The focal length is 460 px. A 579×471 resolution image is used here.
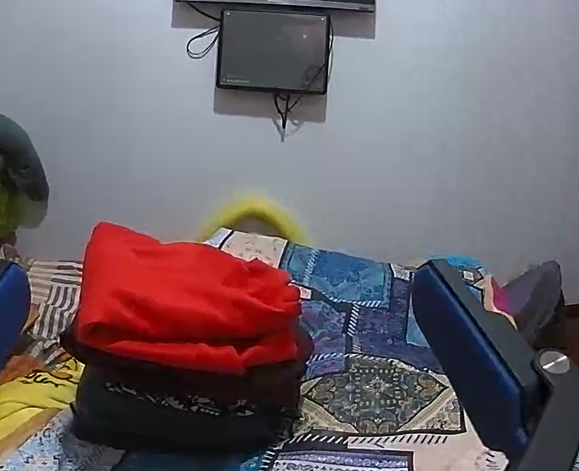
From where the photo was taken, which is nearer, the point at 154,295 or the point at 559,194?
the point at 154,295

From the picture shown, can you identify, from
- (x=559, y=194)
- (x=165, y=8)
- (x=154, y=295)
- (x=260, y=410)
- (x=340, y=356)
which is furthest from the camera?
(x=559, y=194)

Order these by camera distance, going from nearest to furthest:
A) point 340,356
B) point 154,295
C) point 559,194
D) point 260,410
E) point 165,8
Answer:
point 154,295 < point 260,410 < point 340,356 < point 165,8 < point 559,194

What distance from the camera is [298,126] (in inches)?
62.68

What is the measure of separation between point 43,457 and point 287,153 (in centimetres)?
134.1

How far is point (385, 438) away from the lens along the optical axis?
53.2cm

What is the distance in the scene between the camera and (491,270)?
1.808 m

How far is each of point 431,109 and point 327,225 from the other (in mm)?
576

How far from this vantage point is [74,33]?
1428mm

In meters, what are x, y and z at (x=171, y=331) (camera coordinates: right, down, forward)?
(-0.115, 0.100, 0.446)

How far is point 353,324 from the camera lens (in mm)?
852

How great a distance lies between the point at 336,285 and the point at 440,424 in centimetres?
44.3

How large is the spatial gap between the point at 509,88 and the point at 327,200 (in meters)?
0.840

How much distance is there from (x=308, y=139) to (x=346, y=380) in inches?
44.21

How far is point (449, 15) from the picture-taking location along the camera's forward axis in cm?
148.3

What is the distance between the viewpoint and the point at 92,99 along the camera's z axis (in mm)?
1513

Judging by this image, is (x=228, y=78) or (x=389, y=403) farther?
(x=228, y=78)

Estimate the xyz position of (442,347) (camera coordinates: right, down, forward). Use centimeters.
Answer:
(4.1, 3.1, 11.6)

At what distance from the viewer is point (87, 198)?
1632mm

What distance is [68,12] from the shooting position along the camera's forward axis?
1.400m

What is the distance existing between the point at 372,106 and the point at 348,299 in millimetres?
899

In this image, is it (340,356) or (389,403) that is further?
(340,356)

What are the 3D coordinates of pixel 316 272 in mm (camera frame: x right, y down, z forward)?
(57, 79, 967)
